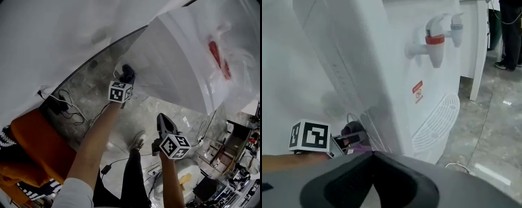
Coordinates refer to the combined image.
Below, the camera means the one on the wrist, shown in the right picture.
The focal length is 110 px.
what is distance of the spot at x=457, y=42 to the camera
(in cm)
19.6 cm
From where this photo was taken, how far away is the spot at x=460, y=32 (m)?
0.178 m
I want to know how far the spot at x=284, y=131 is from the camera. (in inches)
14.6 in
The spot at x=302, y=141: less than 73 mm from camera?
no
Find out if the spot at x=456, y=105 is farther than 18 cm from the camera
yes
